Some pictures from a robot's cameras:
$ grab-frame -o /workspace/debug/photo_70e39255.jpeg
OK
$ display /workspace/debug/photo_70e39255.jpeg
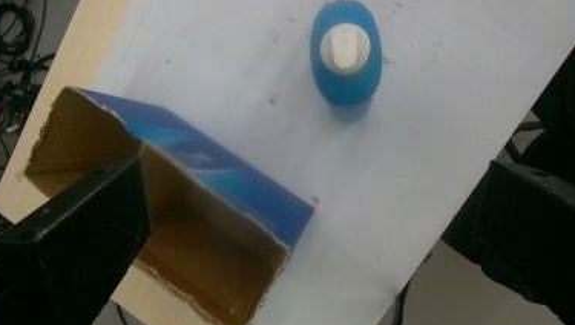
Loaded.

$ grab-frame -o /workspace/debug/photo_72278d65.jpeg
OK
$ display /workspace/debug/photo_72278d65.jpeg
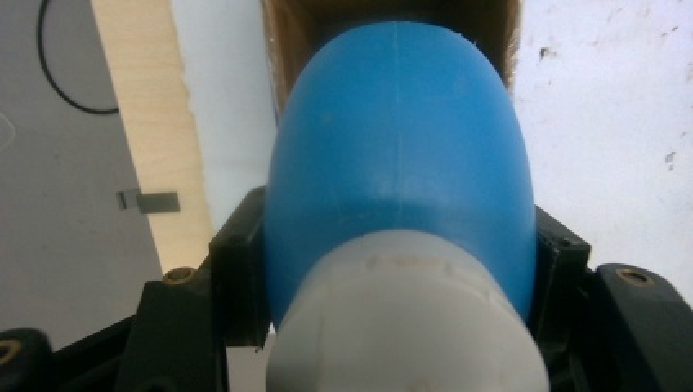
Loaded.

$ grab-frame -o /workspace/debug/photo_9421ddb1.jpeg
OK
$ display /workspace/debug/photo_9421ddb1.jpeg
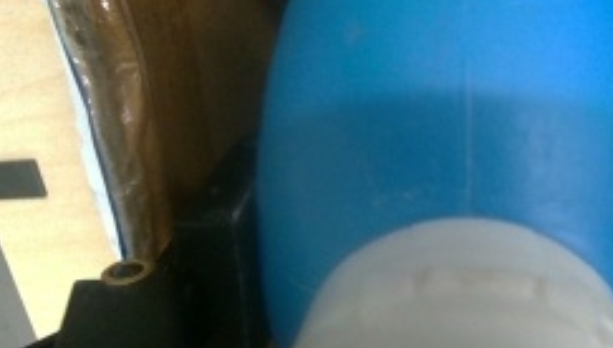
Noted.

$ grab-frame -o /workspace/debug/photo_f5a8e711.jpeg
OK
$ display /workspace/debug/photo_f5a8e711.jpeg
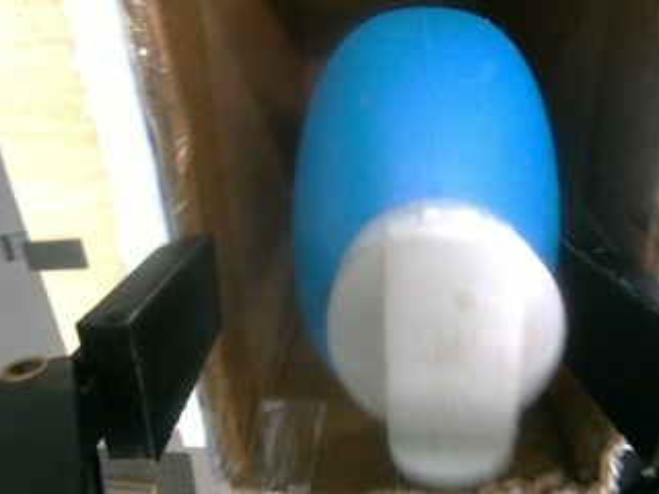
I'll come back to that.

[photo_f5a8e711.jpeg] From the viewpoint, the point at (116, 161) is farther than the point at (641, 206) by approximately 18.7 cm.
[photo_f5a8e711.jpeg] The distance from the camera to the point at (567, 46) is 11.5 cm.
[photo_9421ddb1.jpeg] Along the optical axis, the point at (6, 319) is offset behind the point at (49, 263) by 92.8 cm.
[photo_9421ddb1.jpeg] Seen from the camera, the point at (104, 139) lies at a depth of 7.2 cm.
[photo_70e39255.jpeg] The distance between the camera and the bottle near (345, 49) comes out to 21.1 cm.
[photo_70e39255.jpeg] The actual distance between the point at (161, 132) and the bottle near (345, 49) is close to 20.5 cm.
